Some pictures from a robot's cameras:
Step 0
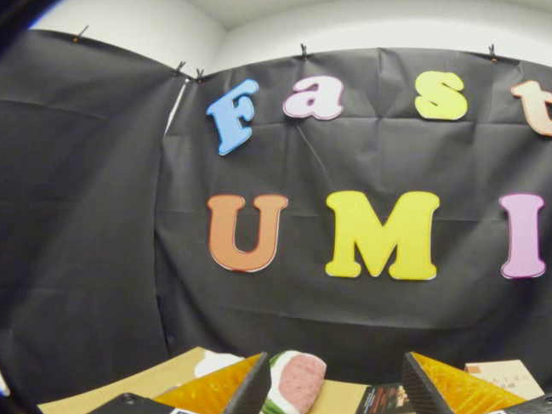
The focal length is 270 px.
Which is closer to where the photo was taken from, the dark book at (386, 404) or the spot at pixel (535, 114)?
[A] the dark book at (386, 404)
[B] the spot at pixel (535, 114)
[A]
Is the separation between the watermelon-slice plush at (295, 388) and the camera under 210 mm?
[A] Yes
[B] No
[B]
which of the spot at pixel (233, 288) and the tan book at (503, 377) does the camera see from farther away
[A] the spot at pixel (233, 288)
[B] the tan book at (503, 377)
[A]
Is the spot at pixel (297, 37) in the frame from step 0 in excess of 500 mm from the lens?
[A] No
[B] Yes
[B]
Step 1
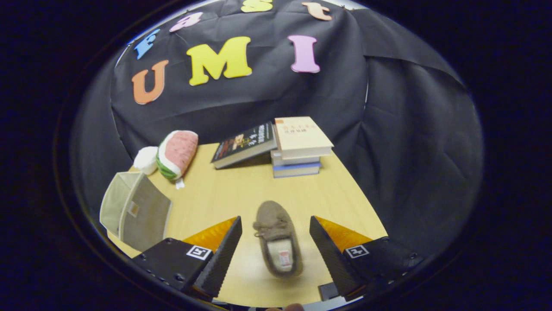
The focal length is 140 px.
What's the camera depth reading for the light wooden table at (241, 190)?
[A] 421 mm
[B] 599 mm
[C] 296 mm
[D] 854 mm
[A]
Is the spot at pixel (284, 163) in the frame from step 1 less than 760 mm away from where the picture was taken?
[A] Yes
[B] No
[A]
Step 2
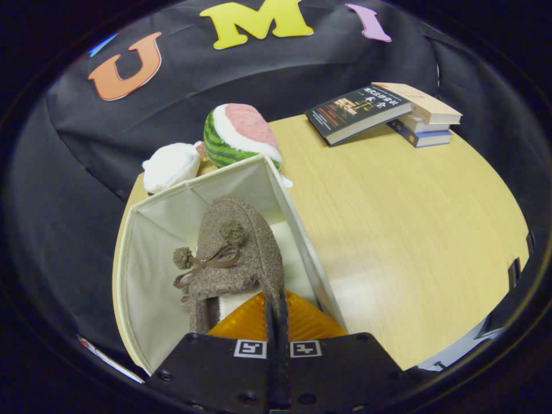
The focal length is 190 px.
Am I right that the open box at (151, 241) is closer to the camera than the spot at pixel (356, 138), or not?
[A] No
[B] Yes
[B]
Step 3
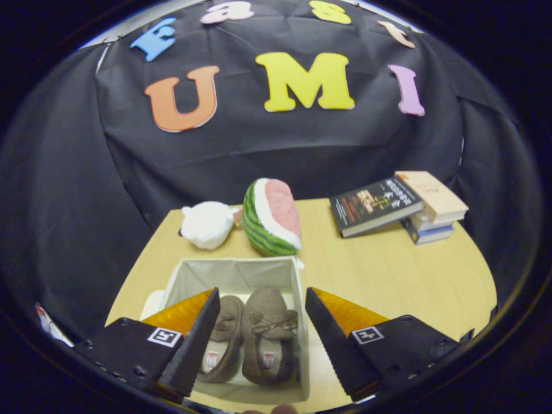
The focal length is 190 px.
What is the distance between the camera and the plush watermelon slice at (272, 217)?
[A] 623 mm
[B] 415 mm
[B]
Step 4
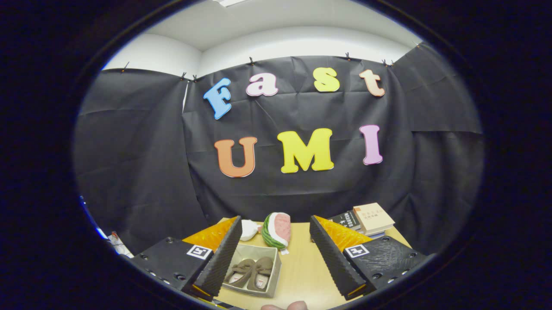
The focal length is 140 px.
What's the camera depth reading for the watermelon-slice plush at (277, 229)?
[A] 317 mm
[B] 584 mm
[B]
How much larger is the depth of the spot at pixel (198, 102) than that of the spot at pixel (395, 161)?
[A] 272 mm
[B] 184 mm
[B]
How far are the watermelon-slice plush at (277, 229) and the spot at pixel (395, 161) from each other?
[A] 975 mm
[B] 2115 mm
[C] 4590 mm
[A]
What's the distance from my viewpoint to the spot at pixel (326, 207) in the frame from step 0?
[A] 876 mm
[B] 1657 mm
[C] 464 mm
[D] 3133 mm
[A]
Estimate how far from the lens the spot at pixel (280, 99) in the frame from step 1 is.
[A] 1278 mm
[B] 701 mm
[B]
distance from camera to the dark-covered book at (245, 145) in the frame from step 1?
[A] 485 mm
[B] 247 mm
[A]
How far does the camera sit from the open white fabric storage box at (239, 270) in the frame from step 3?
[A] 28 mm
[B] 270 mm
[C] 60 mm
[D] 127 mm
[B]
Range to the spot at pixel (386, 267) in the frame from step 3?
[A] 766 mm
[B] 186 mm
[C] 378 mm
[C]
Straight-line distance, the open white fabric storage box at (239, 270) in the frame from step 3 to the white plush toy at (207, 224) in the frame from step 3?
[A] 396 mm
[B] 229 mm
[B]
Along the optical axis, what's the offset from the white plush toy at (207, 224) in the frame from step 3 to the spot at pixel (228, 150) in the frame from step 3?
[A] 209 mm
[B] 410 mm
[A]
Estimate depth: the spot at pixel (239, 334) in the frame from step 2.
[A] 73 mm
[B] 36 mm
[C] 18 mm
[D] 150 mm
[A]
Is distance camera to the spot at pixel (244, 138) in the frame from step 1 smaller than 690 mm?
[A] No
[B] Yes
[B]
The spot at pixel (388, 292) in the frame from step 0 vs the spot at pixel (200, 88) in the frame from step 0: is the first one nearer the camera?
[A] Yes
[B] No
[A]
